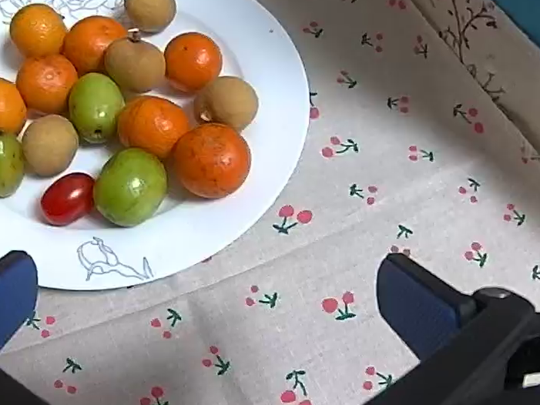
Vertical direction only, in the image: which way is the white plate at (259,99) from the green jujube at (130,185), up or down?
up
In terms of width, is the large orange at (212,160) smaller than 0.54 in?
no
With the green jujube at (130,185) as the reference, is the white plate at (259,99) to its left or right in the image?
right
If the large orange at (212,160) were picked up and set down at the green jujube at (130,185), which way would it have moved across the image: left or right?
left
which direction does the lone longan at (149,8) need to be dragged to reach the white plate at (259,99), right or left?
right
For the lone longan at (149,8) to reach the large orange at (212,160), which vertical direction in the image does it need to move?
down
